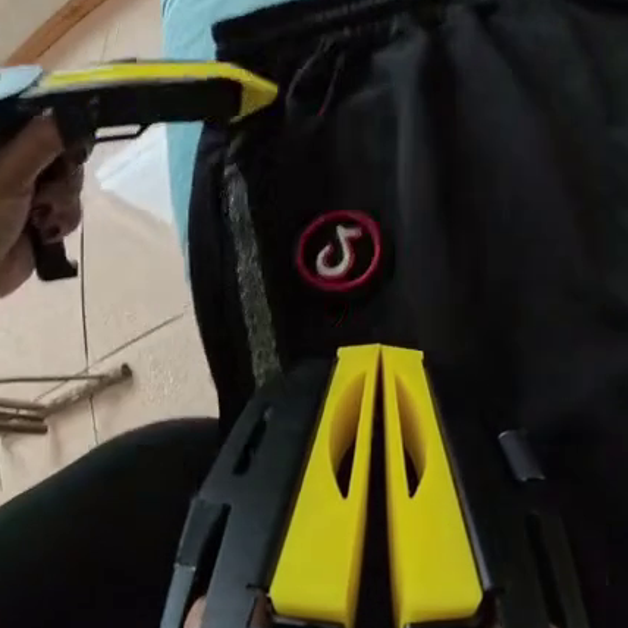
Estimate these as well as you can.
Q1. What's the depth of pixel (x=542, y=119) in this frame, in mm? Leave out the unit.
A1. 180

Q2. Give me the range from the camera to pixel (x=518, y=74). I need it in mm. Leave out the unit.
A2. 193

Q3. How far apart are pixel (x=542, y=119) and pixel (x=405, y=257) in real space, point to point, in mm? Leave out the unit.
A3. 105

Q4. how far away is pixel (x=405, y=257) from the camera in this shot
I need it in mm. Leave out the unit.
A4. 189

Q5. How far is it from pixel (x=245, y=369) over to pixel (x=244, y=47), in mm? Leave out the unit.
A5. 212

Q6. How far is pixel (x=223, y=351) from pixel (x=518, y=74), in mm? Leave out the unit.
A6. 219

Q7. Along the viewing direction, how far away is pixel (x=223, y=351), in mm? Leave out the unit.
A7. 209

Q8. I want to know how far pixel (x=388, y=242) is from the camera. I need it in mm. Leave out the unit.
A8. 197

